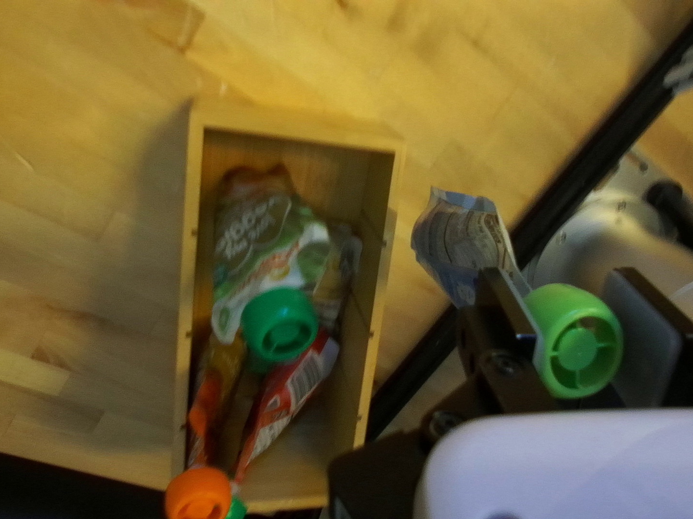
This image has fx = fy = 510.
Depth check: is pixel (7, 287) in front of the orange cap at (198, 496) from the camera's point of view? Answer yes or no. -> no
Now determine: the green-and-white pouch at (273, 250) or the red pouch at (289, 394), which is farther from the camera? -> My answer is the red pouch.
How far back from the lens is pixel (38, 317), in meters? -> Around 0.368 meters.
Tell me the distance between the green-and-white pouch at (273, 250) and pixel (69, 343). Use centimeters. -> About 22.5 centimeters.
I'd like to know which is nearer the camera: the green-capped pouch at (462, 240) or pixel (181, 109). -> It's the green-capped pouch at (462, 240).
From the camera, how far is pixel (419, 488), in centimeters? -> Maybe 7.5 centimeters.
